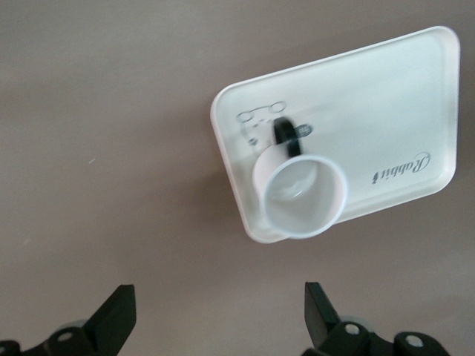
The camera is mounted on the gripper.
Q: Seen from the camera, would moving rightward make the gripper's sideways miss of the cup worse?
A: no
Q: If this photo were printed on thin paper and viewed from the front, which side would the tray seen at x=373, y=107 be on, left or right?
A: right
